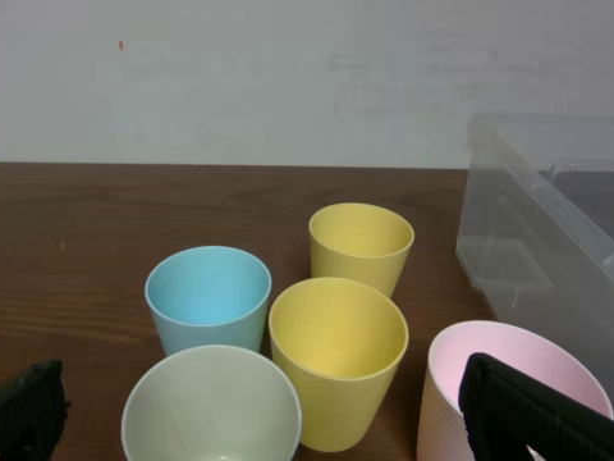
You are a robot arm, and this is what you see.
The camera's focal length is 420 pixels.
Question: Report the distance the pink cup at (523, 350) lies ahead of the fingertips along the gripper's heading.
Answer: Roughly 9.9 cm ahead of the tips.

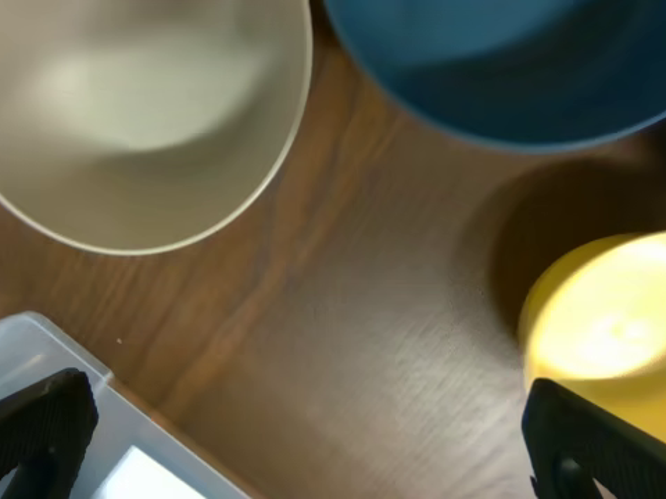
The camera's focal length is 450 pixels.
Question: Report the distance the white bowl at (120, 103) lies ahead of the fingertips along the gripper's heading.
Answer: Roughly 18.5 cm ahead of the tips.

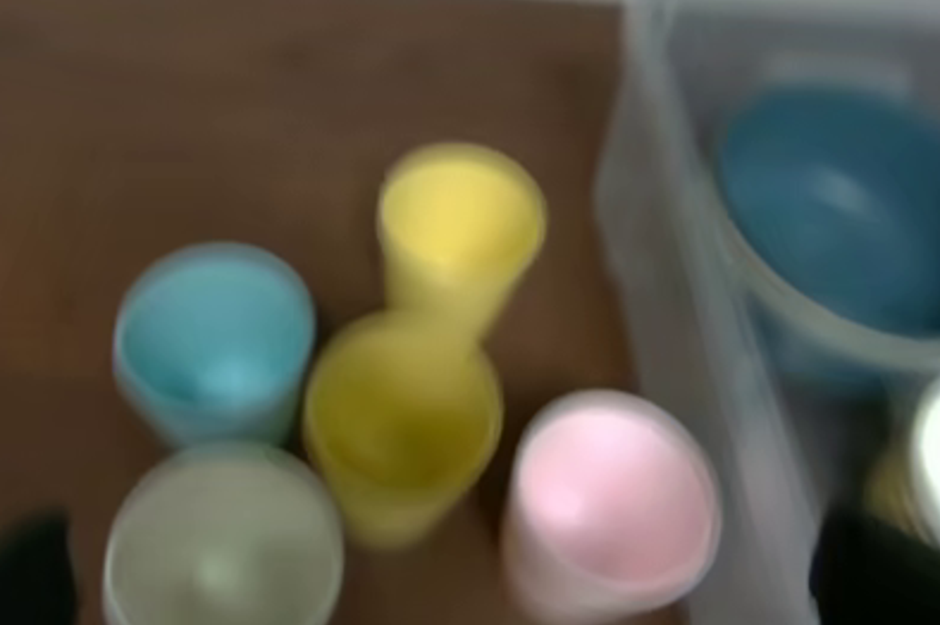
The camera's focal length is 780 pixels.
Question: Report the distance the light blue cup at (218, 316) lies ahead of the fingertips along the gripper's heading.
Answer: Roughly 23.2 cm ahead of the tips.

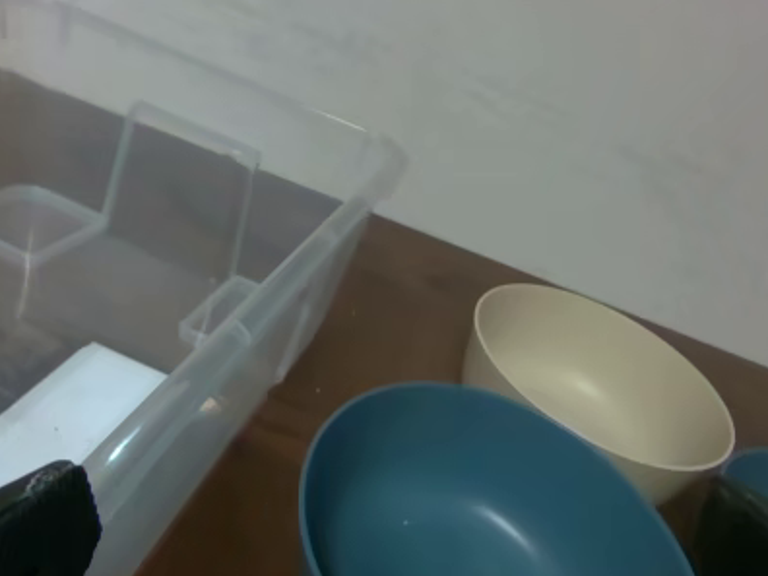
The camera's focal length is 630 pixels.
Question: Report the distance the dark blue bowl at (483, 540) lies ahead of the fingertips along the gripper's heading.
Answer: Roughly 16.2 cm ahead of the tips.

